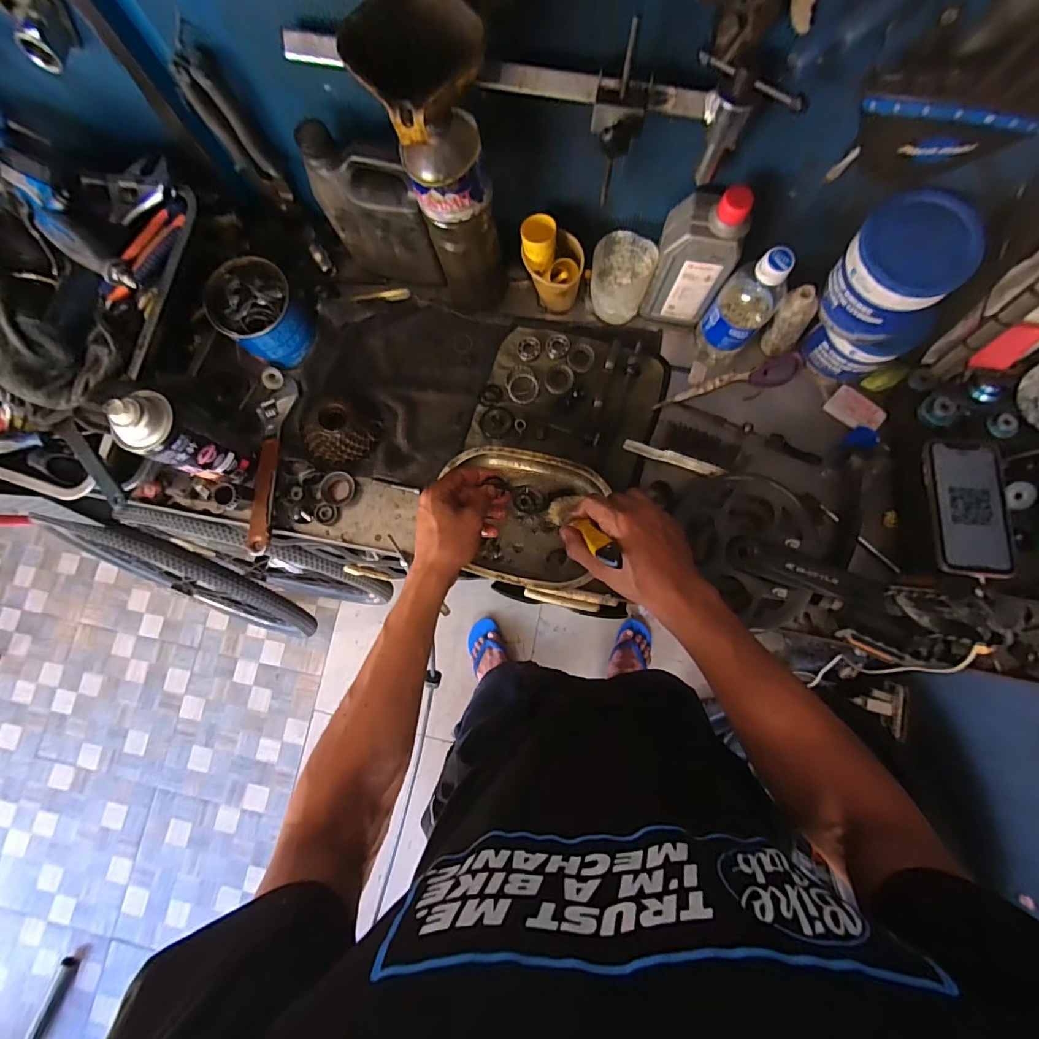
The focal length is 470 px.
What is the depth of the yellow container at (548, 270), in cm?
58.3
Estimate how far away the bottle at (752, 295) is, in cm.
54.4
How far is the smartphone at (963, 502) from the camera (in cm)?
51.6
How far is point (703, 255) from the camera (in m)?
0.514
